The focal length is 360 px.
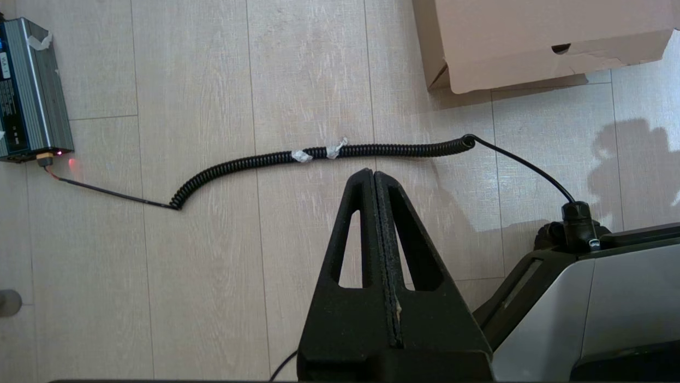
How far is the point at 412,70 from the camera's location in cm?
61.1

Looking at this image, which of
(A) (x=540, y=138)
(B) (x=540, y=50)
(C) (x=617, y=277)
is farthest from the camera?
(A) (x=540, y=138)

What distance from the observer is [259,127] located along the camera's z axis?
0.617 metres

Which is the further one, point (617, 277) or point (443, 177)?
point (443, 177)

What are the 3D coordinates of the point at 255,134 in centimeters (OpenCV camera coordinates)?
(-14.8, -9.9, 61.7)

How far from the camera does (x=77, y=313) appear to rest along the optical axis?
0.625 metres

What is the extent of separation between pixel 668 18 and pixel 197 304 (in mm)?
828

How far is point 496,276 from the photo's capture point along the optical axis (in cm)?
59.9

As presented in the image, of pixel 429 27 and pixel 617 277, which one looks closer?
pixel 617 277

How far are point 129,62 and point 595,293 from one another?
758 mm

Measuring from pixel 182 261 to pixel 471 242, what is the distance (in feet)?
1.650

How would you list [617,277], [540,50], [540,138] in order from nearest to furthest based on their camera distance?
[617,277] < [540,50] < [540,138]

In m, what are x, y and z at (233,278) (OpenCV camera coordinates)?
(-0.186, 0.152, 0.615)

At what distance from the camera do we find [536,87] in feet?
1.972

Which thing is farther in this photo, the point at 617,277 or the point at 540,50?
the point at 540,50

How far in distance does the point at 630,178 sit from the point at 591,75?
0.187 meters

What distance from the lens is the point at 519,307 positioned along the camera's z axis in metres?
0.358

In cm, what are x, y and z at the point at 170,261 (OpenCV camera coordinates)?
(-29.8, 12.3, 62.0)

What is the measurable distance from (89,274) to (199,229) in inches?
8.57

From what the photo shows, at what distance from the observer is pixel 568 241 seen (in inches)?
14.94

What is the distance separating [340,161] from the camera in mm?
612

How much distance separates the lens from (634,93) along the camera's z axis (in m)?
0.596

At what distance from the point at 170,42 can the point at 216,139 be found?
18.8 cm
